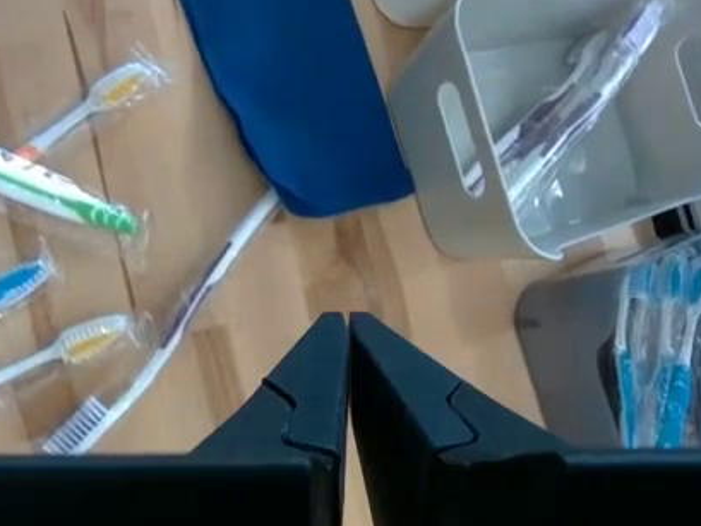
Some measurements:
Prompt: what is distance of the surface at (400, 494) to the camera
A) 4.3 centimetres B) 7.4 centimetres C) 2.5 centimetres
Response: B

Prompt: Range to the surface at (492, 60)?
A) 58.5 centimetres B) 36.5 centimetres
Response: B

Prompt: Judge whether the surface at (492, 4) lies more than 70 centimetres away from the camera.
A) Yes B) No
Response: B

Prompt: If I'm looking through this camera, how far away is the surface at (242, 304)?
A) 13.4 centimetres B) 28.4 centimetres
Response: B

